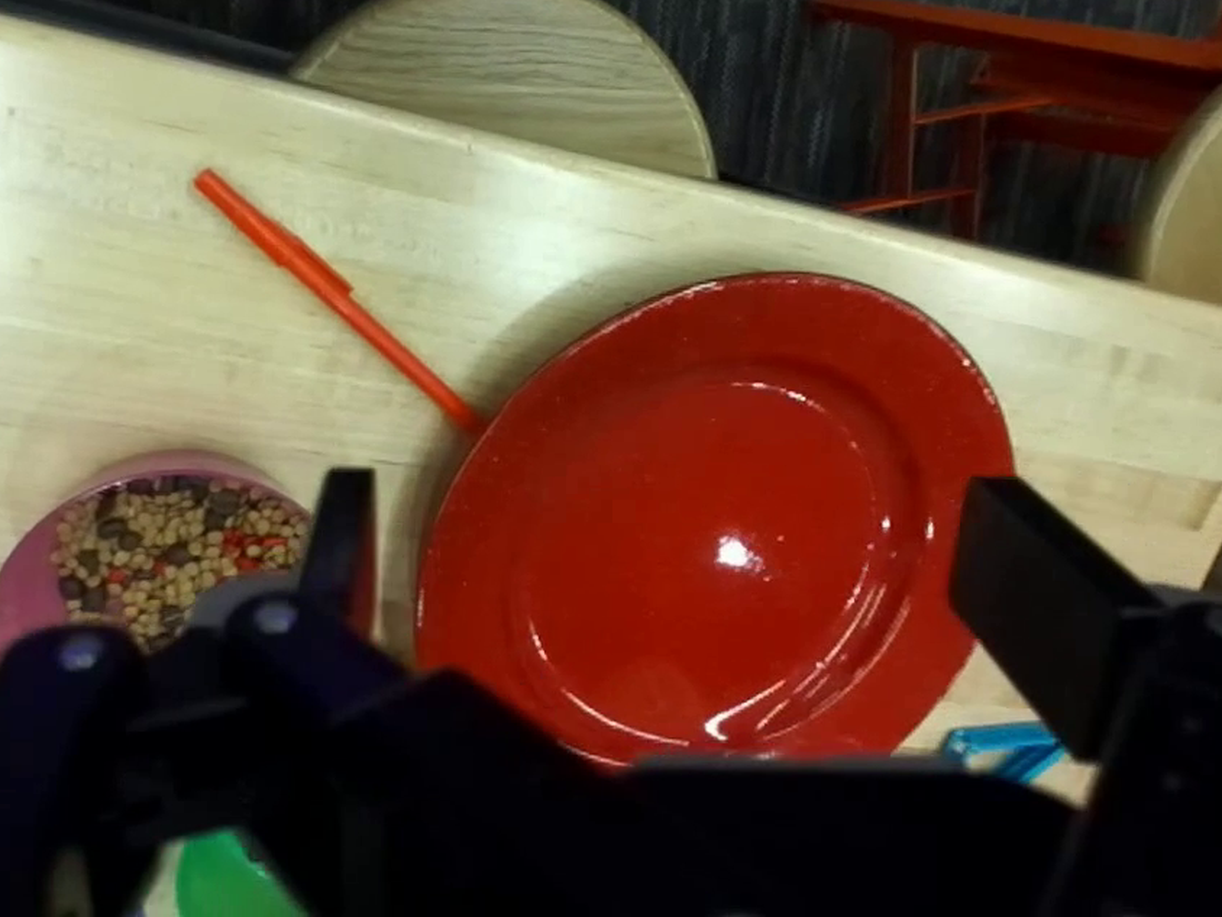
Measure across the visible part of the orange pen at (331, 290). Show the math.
Physical size ≈ 13.4 cm
Edge pixels: (200, 173), (482, 425)
Apparent size = √((482 − 200)² + (425 − 173)²) = 378 px
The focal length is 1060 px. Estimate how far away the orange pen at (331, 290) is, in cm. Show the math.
Distance = focal length × physical size ÷ apparent size = 1060 × 13.4 ÷ 378 = 37.6 cm
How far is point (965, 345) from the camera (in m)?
0.440
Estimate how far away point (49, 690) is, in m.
0.099
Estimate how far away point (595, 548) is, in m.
0.427
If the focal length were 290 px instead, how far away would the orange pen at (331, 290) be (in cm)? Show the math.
Distance = focal length × physical size ÷ apparent size = 290 × 13.4 ÷ 378 = 10.3 cm
